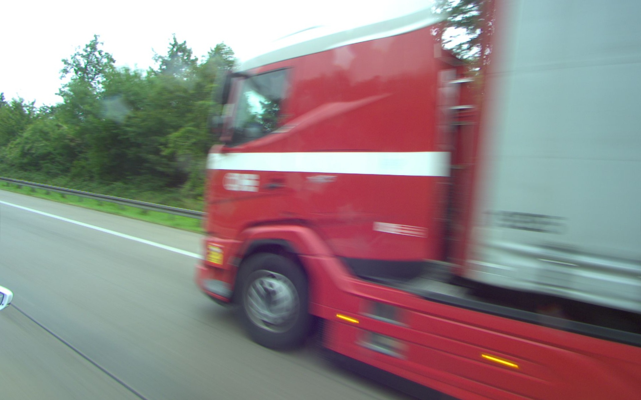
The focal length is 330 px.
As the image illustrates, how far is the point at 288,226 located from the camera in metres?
3.39

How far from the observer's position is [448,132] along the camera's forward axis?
2.63 metres

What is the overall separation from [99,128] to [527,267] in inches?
1063

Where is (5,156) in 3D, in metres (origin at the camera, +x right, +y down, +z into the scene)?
(-32.68, -5.25, 34.00)

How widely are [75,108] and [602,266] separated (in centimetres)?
3016

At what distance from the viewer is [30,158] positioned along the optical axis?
30139 mm

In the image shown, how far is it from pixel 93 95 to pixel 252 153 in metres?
28.2

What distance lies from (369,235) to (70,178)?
31.5 m

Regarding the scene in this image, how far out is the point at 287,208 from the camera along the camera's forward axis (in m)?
3.43

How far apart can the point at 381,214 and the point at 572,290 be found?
1.41m

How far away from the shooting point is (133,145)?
24.6 meters

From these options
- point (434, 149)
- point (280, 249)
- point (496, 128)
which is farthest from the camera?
point (280, 249)

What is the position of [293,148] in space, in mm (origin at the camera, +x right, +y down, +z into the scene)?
(-296, -603, 3413)

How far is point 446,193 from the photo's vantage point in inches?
104

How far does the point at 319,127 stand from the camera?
3277 millimetres

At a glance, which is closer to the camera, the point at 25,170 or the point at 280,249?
the point at 280,249

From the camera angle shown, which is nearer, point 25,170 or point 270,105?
point 270,105

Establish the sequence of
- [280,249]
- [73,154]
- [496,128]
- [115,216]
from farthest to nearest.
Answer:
[73,154], [115,216], [280,249], [496,128]

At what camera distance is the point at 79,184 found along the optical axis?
25.4 metres

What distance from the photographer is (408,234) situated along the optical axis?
2.76 metres

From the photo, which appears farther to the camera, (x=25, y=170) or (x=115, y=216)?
(x=25, y=170)

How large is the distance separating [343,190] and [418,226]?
77cm

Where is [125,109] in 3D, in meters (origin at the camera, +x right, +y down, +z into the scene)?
(-15.00, -7.29, 25.18)
